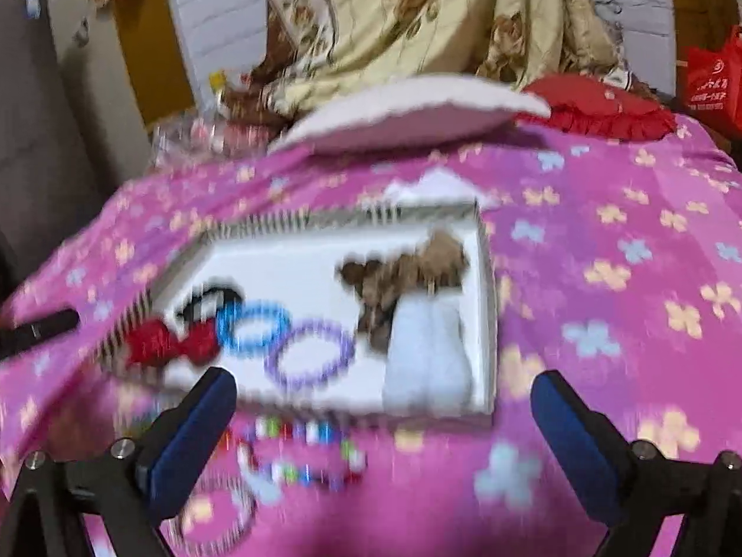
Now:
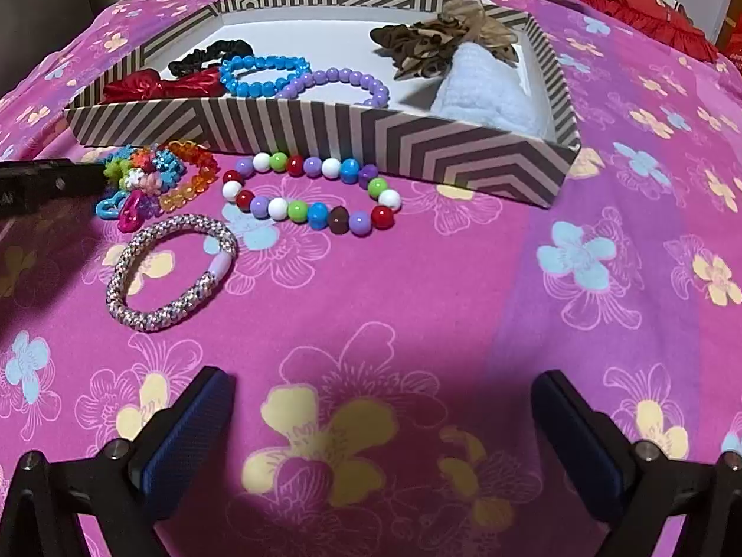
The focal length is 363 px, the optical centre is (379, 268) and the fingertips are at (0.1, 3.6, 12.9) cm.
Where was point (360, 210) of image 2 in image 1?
[336, 474]
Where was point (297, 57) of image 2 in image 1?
[278, 305]
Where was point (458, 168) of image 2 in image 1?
[407, 424]
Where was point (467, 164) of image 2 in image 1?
[412, 427]
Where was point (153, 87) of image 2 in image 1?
[165, 344]
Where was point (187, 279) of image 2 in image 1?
[224, 524]
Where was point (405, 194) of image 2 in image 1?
[369, 451]
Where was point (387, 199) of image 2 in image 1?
[355, 462]
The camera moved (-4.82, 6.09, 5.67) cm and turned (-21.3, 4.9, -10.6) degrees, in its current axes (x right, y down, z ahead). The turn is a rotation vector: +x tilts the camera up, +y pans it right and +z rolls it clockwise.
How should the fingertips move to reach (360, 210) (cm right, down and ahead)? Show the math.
In image 1: (336, 474)
Lens distortion: too large to triangulate
Depth ~ 15.8 cm
Right of the camera = (x - centre x) * depth / focal length = (360 - 379) * 15.8 / 363 = -0.8 cm
Down from the camera = (y - centre y) * depth / focal length = (210 - 268) * 15.8 / 363 = -2.5 cm
Offset = (right, down, depth) - fingertips = (-0.8, -2.5, 15.8) - (0.1, 3.6, 12.9) = (-0.9, -6.1, 2.9) cm
Would closing now pinch that exact spot? no
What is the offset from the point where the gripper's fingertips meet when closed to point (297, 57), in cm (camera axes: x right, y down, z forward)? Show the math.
In image 1: (278, 305)
Lens distortion: too large to triangulate
Depth ~ 23.4 cm
Right of the camera ~ -6.1 cm
Down from the camera ~ -15.8 cm
Offset = (right, down, depth) - fingertips = (-6.1, -15.8, 23.4) - (0.1, 3.6, 12.9) = (-6.2, -19.4, 10.5) cm
Would closing now pinch that exact spot? no
